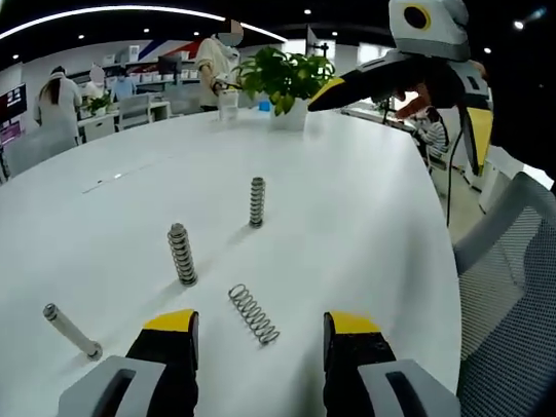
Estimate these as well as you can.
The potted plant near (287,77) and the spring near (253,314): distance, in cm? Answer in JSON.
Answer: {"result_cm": 71.3}
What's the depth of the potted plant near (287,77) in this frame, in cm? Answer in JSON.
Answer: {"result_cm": 63.5}
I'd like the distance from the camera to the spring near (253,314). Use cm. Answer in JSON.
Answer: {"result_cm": 15.1}
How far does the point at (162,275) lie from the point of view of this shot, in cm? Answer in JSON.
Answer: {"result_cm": 17.0}
